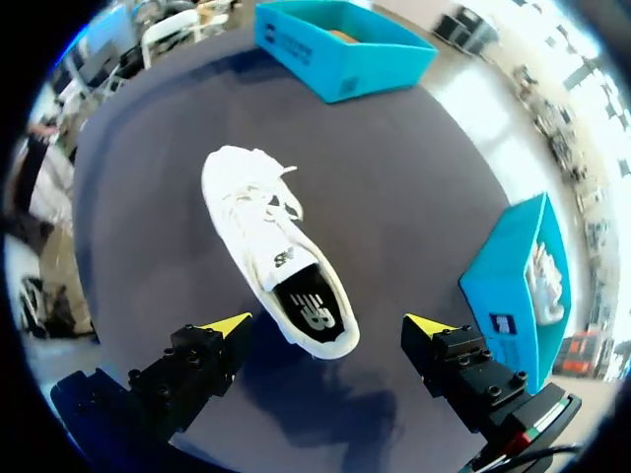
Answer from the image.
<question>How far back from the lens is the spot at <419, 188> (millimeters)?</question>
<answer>339</answer>
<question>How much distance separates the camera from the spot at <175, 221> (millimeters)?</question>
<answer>250</answer>
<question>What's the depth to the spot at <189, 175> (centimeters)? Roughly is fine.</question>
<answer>27</answer>
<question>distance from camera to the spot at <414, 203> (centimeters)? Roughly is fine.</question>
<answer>33</answer>
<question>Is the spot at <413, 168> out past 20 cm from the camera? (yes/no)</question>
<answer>Yes.</answer>
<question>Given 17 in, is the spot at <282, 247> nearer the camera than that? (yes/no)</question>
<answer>Yes.</answer>
